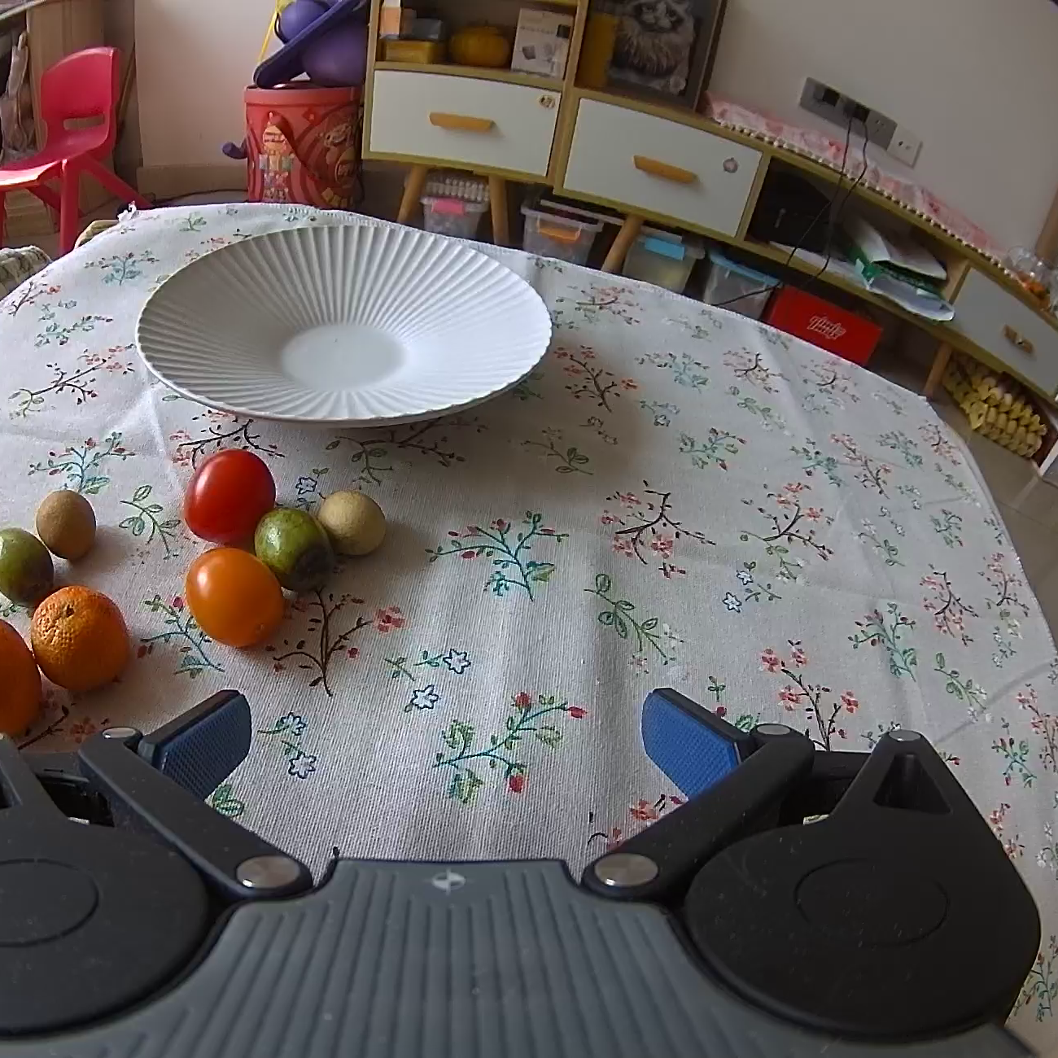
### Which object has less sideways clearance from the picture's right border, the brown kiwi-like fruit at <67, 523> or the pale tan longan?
the pale tan longan

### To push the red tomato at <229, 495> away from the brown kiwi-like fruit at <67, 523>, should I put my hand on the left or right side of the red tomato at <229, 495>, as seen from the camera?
left

